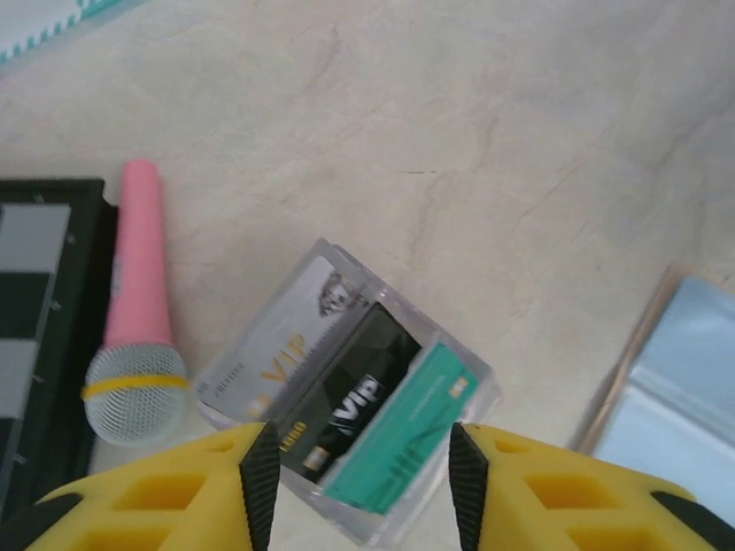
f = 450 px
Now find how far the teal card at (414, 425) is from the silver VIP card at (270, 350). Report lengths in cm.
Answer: 8.0cm
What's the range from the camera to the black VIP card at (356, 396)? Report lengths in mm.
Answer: 223mm
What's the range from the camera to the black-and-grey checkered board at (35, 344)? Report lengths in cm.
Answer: 24.2cm
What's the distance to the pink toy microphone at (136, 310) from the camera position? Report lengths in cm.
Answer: 25.1cm
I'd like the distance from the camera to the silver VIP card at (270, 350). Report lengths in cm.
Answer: 21.3cm
